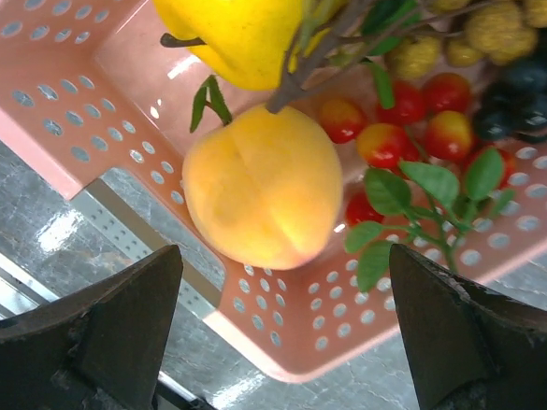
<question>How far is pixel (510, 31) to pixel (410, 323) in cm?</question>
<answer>13.0 centimeters</answer>
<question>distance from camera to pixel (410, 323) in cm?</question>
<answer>11.9 centimeters</answer>
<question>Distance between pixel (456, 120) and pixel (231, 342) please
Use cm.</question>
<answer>15.7 centimeters</answer>
